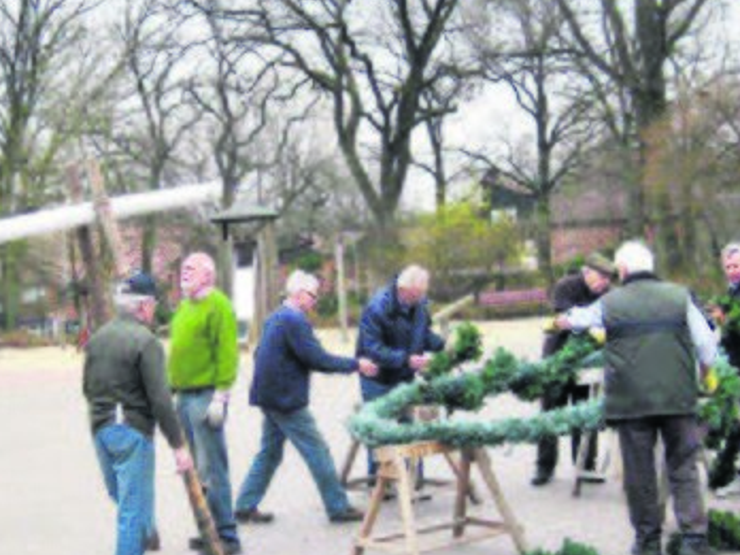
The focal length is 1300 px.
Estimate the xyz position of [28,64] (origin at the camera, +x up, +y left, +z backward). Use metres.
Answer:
(7.96, 12.79, -48.53)

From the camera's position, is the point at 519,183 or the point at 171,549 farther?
the point at 519,183

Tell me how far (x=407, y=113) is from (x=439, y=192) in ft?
25.8

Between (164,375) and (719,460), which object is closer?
(164,375)

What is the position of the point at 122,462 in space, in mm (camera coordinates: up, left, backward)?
(-987, 1323, -6841)

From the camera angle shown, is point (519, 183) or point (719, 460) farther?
point (519, 183)

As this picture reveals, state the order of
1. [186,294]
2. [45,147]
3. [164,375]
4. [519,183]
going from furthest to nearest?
[519,183]
[45,147]
[186,294]
[164,375]

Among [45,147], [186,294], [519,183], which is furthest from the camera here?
[519,183]

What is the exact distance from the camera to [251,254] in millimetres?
17341

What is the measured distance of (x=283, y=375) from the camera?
8.65 metres

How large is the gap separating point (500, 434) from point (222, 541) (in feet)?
6.38

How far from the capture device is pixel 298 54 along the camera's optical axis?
46196mm

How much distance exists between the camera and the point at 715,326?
359 inches

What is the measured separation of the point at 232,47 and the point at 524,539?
131 ft

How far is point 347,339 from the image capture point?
33605 millimetres

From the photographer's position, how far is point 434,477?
10839 mm

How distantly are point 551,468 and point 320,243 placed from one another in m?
58.4

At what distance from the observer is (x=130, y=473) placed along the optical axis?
6794mm

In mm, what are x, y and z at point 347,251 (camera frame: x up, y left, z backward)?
(902, 806, -46451)

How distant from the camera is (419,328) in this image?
9.50 metres

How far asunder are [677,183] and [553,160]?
22.0 meters

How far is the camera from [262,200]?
60499 millimetres

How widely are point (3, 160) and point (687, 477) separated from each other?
43804 millimetres
